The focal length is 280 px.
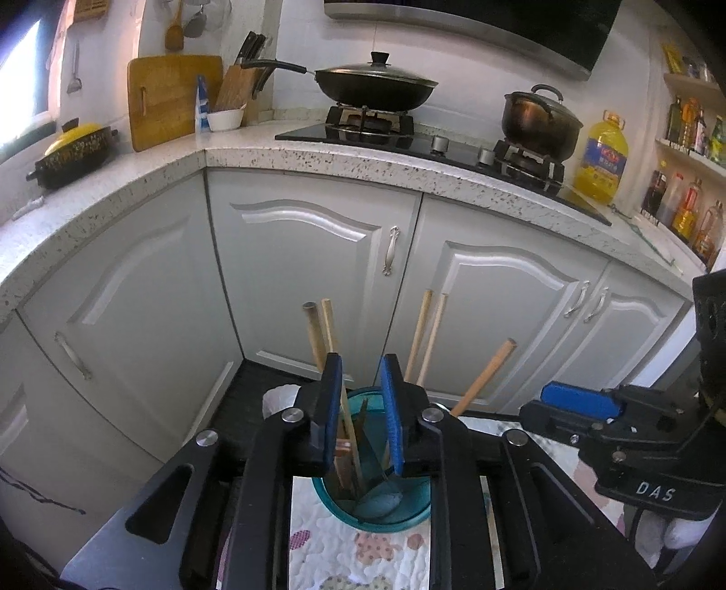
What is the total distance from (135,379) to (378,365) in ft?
2.05

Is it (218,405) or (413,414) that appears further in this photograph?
(218,405)

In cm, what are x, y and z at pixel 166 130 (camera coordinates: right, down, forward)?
(-55.3, -47.9, 55.2)

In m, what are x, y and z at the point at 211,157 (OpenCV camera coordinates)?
(-0.294, -0.277, 0.450)

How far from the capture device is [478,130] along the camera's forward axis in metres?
0.80

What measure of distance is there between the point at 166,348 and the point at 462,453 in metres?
0.64

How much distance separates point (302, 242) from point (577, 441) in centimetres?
55.7

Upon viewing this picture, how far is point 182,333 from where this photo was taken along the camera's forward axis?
55.8 cm

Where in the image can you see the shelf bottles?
(684, 204)

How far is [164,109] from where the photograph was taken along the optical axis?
0.51 m

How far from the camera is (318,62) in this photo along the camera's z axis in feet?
2.41

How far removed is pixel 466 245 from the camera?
0.50 m

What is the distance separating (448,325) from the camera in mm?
631

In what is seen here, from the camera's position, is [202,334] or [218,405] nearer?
[202,334]

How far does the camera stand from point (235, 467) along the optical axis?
6.5cm

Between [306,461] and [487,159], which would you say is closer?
[306,461]

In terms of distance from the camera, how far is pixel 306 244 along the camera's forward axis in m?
0.57

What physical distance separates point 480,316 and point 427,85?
57.8 centimetres
